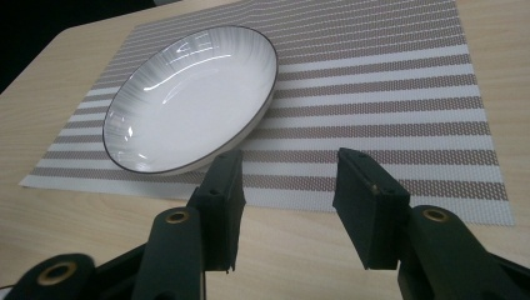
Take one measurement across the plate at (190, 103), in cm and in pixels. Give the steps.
Actual size ≈ 18.0 cm
Edge pixels: (108, 156), (274, 48)
Size in the image = √((274 − 108)² + (156 − 48)²) = 198 px
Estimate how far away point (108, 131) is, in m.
0.27
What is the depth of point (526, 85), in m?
0.19
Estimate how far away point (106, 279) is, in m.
0.06
